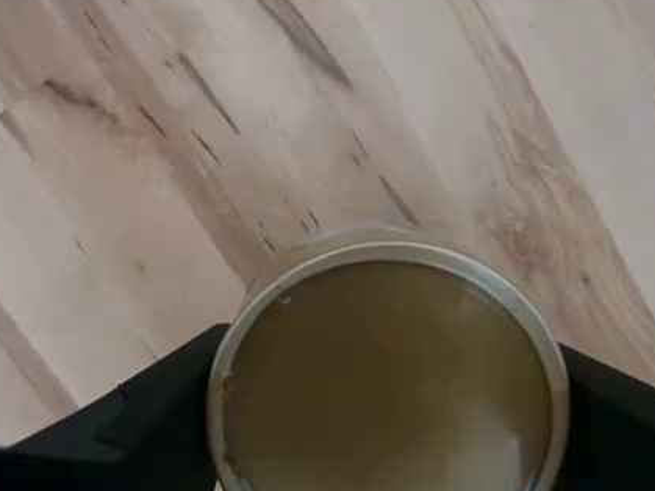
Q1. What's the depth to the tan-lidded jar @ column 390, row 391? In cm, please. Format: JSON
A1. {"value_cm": 8.4}

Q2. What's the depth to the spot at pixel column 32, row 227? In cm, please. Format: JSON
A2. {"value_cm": 20.1}

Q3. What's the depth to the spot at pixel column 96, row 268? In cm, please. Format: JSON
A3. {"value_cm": 20.3}

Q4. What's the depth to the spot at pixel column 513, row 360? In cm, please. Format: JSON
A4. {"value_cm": 8.4}

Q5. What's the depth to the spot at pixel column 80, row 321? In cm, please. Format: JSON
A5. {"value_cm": 20.7}

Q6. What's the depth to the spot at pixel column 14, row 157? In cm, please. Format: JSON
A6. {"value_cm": 19.7}

